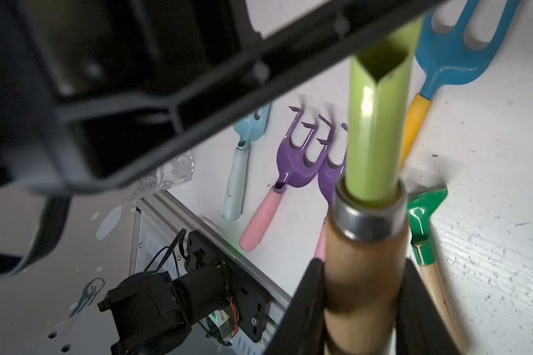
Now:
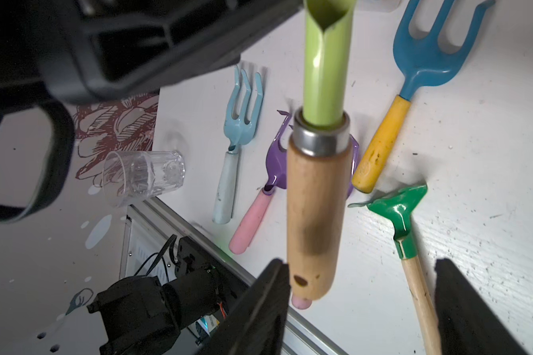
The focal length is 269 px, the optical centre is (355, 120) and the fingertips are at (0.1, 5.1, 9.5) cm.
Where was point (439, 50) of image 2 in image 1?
[465, 46]
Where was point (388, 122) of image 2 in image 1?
[408, 123]
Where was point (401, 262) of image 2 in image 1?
[419, 268]
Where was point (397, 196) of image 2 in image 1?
[415, 200]
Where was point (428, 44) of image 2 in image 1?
[453, 40]
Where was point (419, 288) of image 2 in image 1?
[438, 296]
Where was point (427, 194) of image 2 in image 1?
[447, 198]
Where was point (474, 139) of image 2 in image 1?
[500, 143]
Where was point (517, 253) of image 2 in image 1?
out of view
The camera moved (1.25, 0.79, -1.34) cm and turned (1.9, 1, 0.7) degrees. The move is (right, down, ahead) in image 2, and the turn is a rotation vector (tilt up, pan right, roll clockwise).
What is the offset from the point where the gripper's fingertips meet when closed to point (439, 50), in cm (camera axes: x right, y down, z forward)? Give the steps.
Same point in image 1: (465, 46)
Lens distortion: small
Corrected for the turn = (465, 46) rotated by (-1.9, -1, -0.7) degrees = (458, 55)
Shift in x = 458 - 439 = 19 px
Pixels from centre = 458 - 355 = 103 px
Depth = (focal length * move right - pixels from centre * move ahead) / shift = (269 * 1.25 - 103 * (-1.34)) / 19 = (336.25 - (-138.02)) / 19 = 474.27 / 19 = 25.0 cm
Right of the camera ~ 7.8 cm
Down from the camera ~ -6.0 cm
Offset = (right, down, depth) - fingertips = (7.8, -6.0, 25.0) - (0.1, 5.1, 9.5) = (7.7, -11.1, 15.5) cm
Would the fingertips close on that exact spot? no
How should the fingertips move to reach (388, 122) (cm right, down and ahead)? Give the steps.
Same point in image 1: (408, 123)
Lens distortion: small
Corrected for the turn = (408, 123) rotated by (-1.9, -1, -0.7) degrees = (403, 131)
Shift in x = 403 - 388 = 15 px
Pixels from centre = 403 - 355 = 48 px
Depth = (focal length * move right - pixels from centre * move ahead) / shift = (269 * 1.25 - 48 * (-1.34)) / 15 = (336.25 - (-64.32)) / 15 = 400.57 / 15 = 26.7 cm
Right of the camera = (x - centre x) * depth / focal length = (388 - 355) * 26.7 / 269 = 3.3 cm
Down from the camera = (y - centre y) * depth / focal length = (122 - 120) * 26.7 / 269 = 0.2 cm
Offset = (right, down, depth) - fingertips = (3.3, 0.2, 26.7) - (0.1, 5.1, 9.5) = (3.2, -4.9, 17.2) cm
Would the fingertips close on that exact spot? no
